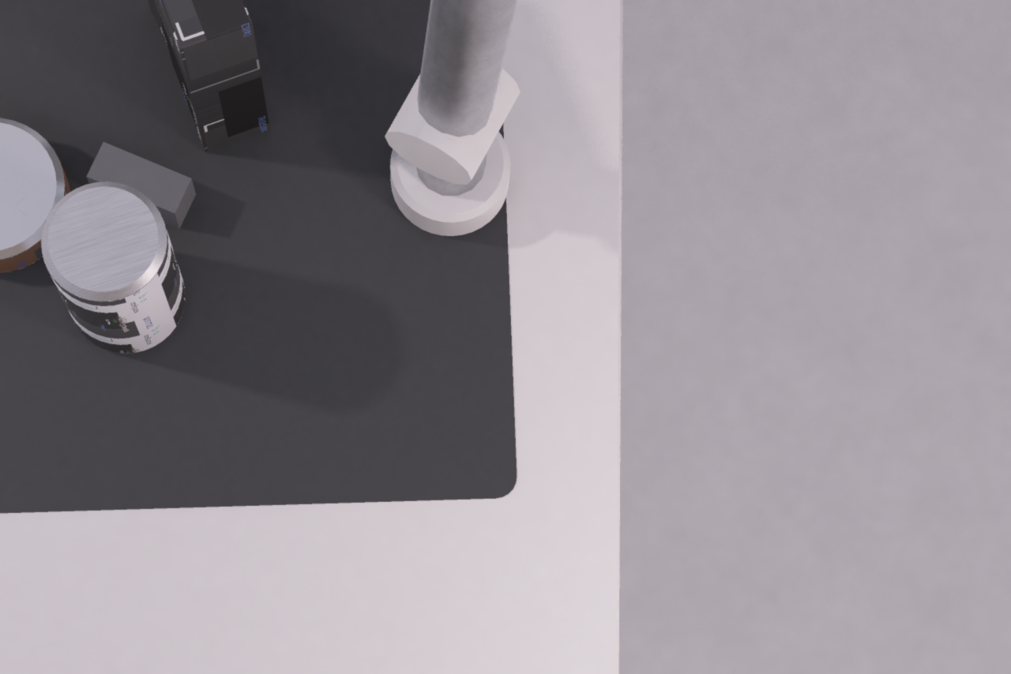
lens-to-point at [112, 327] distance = 1.40 m
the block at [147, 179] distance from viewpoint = 1.45 m
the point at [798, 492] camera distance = 2.15 m
